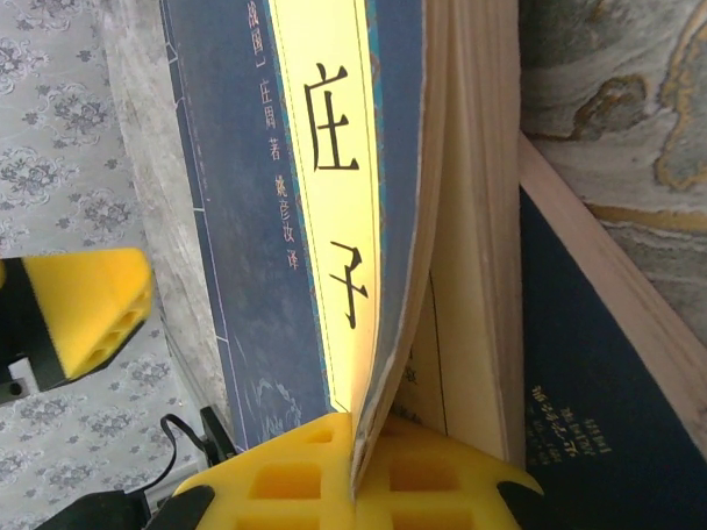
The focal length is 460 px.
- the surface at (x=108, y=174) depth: 52 cm
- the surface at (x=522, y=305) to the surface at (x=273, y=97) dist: 6 cm
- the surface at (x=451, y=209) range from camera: 6 cm
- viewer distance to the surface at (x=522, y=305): 7 cm
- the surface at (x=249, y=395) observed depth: 15 cm
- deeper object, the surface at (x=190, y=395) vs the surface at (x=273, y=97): the surface at (x=190, y=395)
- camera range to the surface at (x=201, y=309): 33 cm
